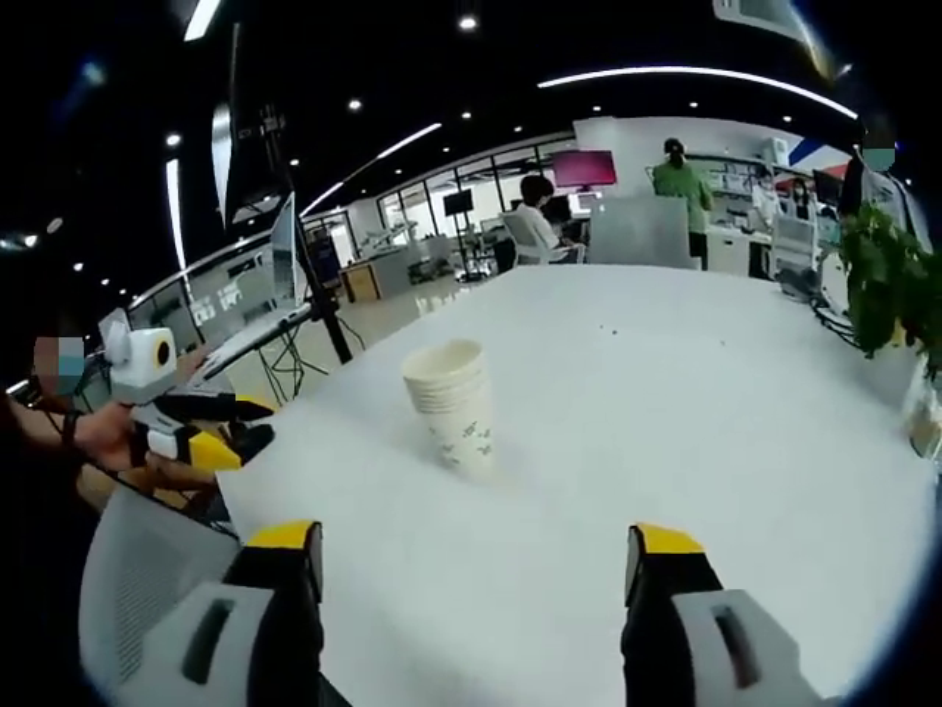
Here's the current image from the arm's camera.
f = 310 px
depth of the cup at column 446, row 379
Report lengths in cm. Approximately 24.1 cm.
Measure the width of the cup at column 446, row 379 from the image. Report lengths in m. Approximately 0.060 m.
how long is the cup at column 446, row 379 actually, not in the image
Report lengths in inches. Approximately 5.1 in.
